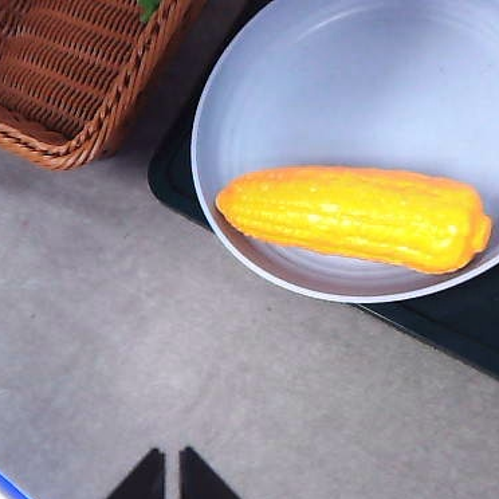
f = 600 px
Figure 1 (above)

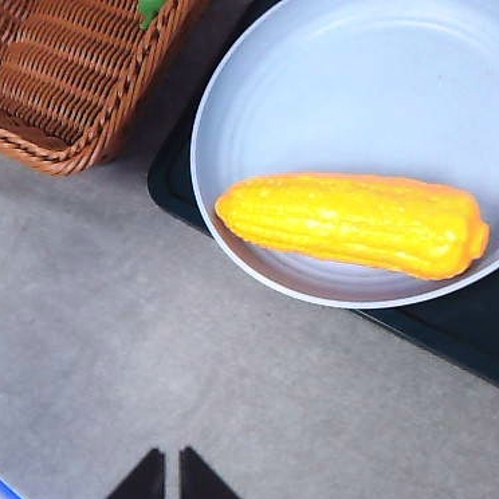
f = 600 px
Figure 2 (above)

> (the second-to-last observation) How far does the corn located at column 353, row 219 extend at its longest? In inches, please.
Approx. 5.2 inches
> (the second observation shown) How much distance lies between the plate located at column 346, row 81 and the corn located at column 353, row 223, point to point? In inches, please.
Approx. 4.5 inches
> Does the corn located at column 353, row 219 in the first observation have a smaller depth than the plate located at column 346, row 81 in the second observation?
Yes
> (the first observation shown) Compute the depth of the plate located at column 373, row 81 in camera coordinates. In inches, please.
Approx. 13.7 inches
